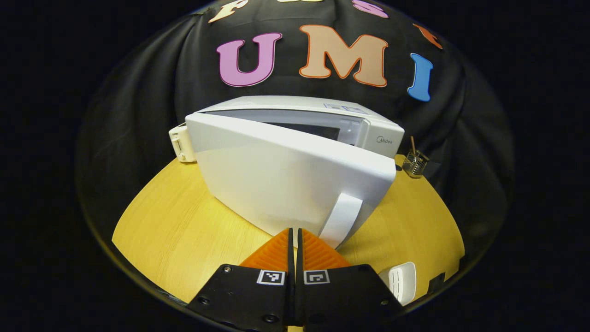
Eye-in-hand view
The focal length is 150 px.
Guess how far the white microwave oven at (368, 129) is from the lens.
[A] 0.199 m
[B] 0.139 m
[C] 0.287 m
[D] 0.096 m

[A]

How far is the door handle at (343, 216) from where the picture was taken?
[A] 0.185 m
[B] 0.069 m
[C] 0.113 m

[C]

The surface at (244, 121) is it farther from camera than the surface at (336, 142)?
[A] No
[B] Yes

[B]

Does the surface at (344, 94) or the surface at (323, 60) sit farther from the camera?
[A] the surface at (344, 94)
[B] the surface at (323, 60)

[A]

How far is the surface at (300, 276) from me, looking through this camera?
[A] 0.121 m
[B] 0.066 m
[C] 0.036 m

[B]

